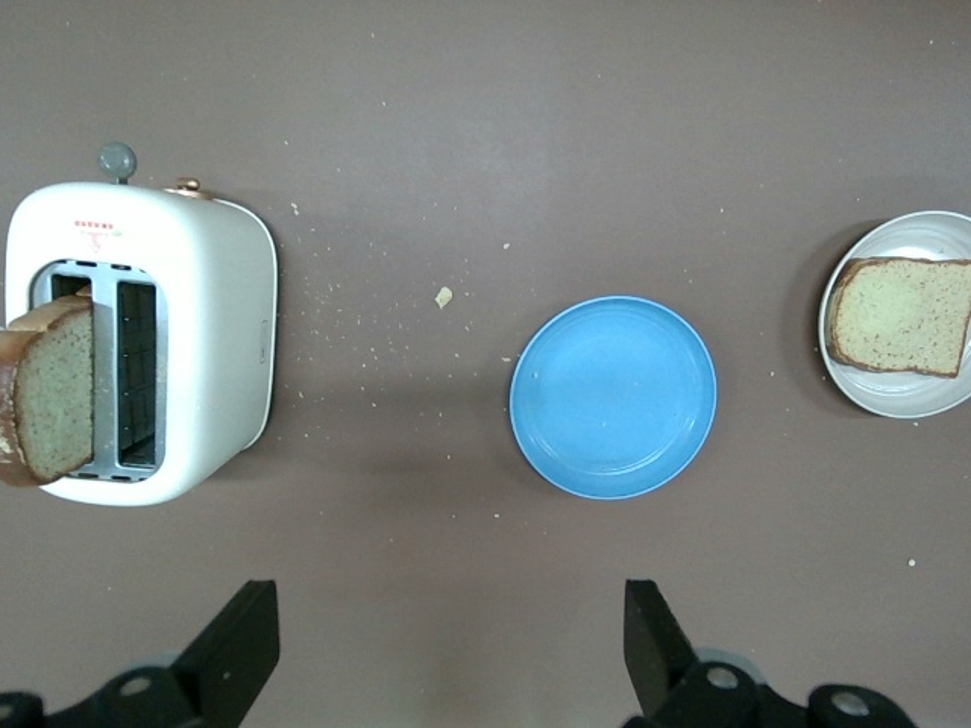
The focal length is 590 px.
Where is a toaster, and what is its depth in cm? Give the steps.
Pixel: (176, 264)
Opposite edges: (141, 188), (141, 504)
Apparent size = 504 - 188 = 316 px
Real size ~ 21.5 cm
Distance from the camera = focal length * real size / apparent size = 590 * 21.5 / 316 = 40.1 cm
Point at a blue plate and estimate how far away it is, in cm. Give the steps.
Pixel: (612, 398)
Opposite edges: (510, 397), (715, 397)
Apparent size = 715 - 510 = 205 px
Real size ~ 19.7 cm
Distance from the camera = focal length * real size / apparent size = 590 * 19.7 / 205 = 56.7 cm
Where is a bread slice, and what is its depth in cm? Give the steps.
Pixel: (898, 317)
Opposite edges: (897, 371), (900, 258)
Apparent size = sqrt((900 - 897)**2 + (371 - 258)**2) = 113 px
Real size ~ 10.8 cm
Distance from the camera = focal length * real size / apparent size = 590 * 10.8 / 113 = 56.4 cm
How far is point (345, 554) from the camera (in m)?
0.597
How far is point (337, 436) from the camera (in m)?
0.574
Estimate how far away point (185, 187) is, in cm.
49.1
